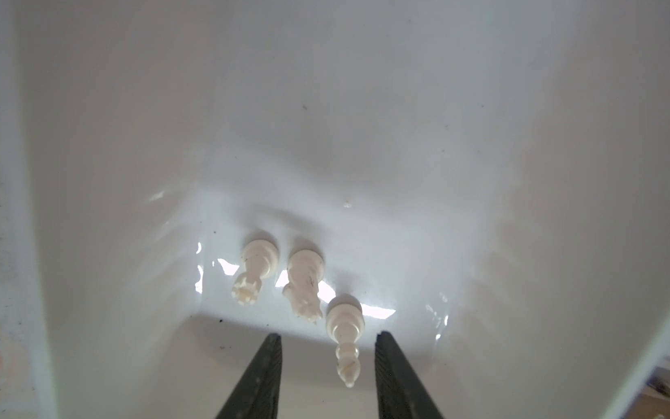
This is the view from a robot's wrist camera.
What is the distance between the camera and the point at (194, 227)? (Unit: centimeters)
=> Close to 12.6 centimeters.
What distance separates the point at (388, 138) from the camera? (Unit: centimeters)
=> 11.8 centimeters, roughly.
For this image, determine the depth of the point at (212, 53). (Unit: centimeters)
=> Around 10.2 centimeters.
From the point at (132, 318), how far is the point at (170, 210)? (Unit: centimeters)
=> Just about 4.0 centimeters.
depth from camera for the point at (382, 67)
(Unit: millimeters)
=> It's about 108 millimeters away.
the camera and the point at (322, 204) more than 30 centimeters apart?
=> No
